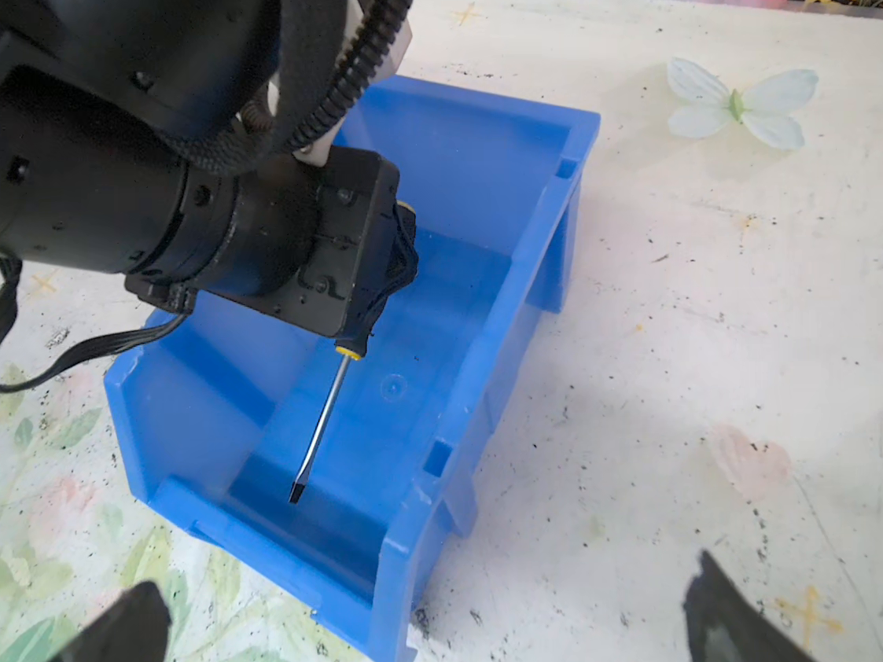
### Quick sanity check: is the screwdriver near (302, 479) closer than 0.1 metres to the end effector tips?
No.

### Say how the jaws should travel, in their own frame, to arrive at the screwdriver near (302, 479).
Left: 0.067 metres, down: 0.126 metres and forward: 0.161 metres.

